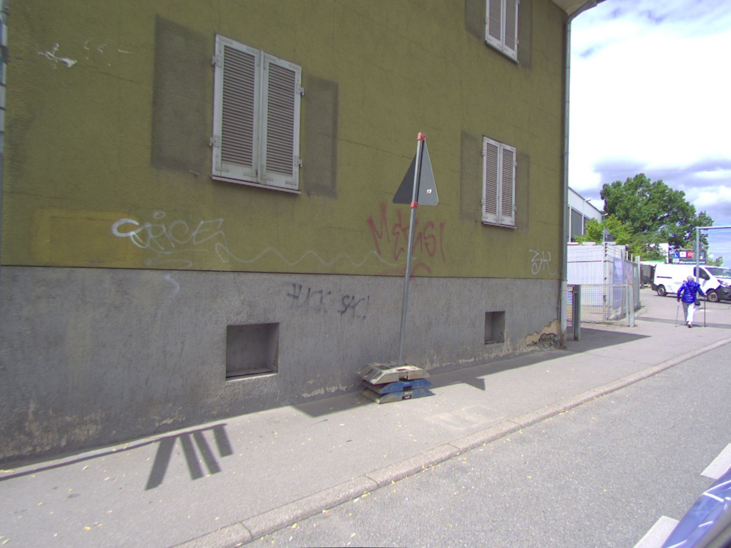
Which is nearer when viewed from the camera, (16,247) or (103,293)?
(16,247)

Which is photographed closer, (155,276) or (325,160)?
(155,276)

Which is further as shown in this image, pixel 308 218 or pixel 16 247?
pixel 308 218

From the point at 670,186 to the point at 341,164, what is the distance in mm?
83199

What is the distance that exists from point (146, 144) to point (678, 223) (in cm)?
8285

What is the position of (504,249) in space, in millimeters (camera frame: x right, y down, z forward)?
(2301, -395, 7590)

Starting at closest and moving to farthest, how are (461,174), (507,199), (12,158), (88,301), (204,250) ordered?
(12,158), (88,301), (204,250), (461,174), (507,199)

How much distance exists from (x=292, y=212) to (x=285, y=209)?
0.31 feet

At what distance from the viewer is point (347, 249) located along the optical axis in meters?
5.30

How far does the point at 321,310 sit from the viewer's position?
5.10m

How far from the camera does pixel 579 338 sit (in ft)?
33.0

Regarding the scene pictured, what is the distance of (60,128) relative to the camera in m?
3.40

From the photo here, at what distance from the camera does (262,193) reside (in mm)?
4578

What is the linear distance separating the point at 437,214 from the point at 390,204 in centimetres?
93

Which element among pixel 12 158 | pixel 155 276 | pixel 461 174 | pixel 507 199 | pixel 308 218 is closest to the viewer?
pixel 12 158

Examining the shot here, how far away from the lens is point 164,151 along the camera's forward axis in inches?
155

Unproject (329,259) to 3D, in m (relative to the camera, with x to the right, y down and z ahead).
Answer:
(-0.42, -0.16, 5.15)

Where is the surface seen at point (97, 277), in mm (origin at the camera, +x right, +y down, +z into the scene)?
(-2156, 25, 3587)

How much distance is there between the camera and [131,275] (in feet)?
12.3

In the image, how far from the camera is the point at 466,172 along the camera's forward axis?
689 centimetres

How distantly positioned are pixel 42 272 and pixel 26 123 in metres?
1.06

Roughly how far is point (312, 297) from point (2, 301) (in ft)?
8.91

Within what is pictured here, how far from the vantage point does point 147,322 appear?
3.85 metres
